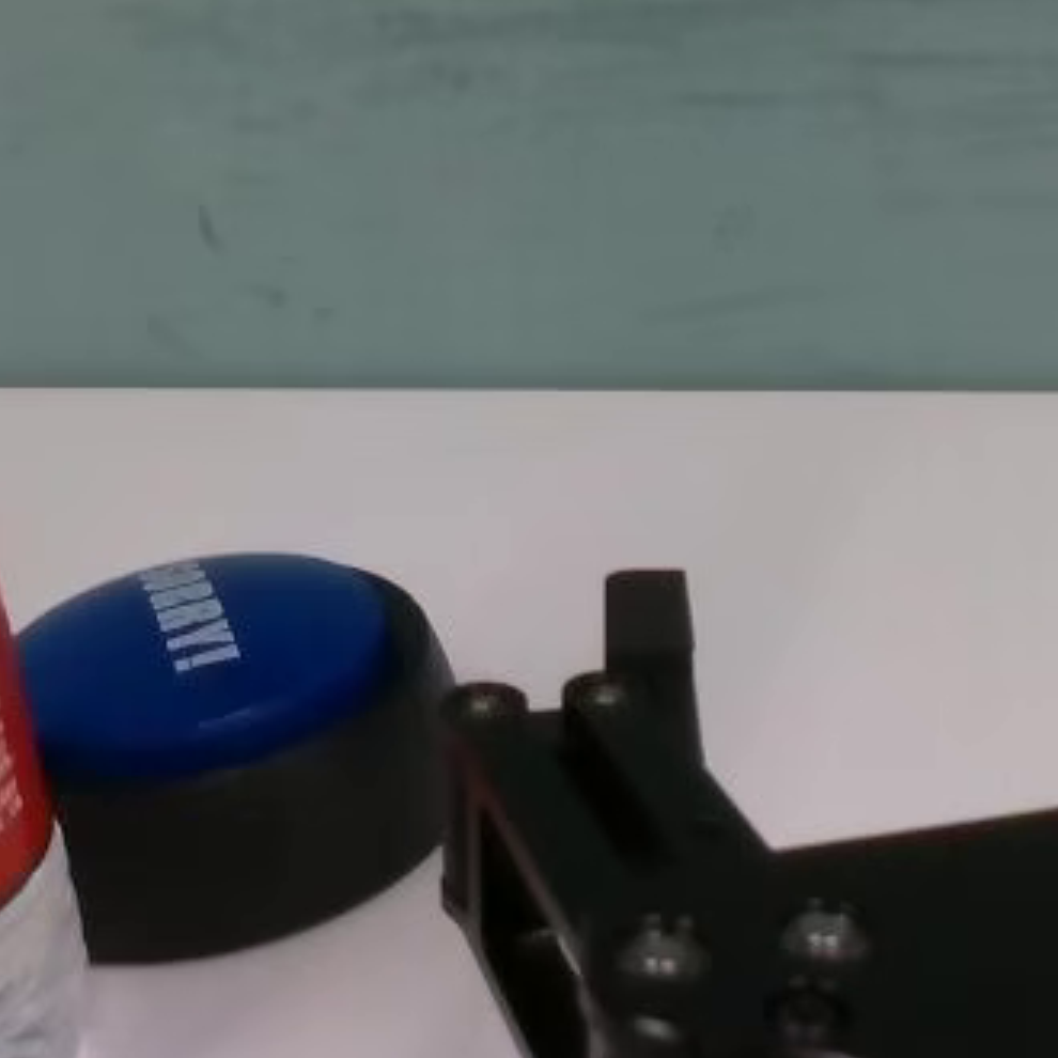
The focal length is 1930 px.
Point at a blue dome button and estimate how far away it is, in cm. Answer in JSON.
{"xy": [213, 716], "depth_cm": 29.9}
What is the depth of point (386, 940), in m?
0.30
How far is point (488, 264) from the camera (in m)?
0.52
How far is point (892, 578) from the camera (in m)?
0.41
